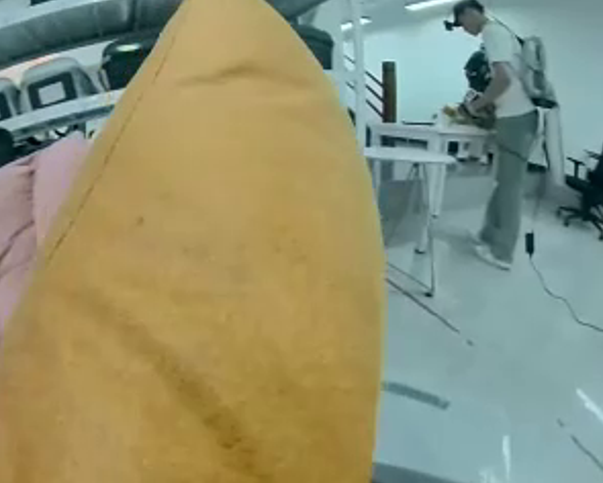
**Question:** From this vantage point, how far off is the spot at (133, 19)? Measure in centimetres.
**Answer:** 129.3 centimetres

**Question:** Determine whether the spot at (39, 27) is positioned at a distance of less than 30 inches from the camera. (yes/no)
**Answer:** No

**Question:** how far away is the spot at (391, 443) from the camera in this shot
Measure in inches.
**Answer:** 25.0 inches

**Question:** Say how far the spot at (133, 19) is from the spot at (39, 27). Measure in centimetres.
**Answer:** 47.9 centimetres

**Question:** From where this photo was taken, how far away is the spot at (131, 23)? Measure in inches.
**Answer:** 52.5 inches

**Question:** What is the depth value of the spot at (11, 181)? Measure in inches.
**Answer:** 16.9 inches

